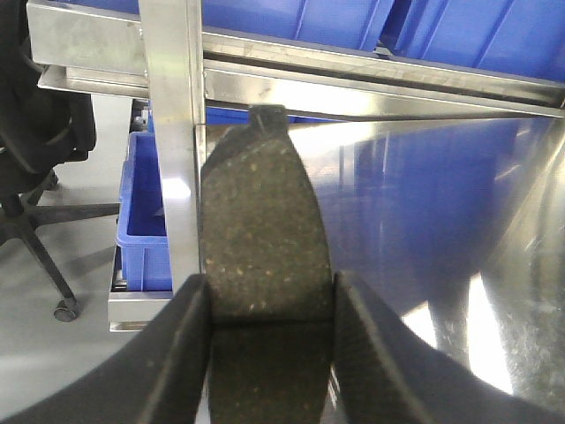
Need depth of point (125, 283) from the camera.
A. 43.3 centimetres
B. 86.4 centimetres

B

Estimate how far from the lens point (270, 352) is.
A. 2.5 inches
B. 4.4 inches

B

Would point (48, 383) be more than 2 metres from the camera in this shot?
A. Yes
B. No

B

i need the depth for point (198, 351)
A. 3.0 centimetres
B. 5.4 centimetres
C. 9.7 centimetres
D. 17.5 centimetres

C

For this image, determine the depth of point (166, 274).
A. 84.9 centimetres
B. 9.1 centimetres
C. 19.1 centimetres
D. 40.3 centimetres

A

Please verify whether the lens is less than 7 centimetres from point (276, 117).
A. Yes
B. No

B

